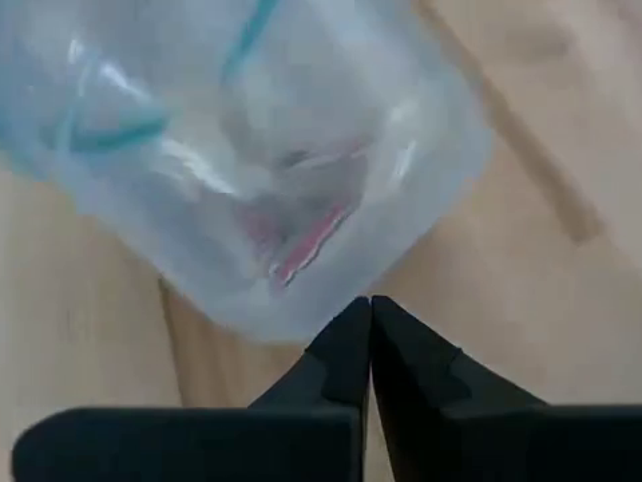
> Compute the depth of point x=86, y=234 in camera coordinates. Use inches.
6.7
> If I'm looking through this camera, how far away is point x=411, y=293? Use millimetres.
140
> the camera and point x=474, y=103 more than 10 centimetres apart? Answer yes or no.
yes
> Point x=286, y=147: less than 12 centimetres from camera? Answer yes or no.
no
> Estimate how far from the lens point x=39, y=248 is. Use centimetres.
17.0
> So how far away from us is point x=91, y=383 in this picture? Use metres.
0.143
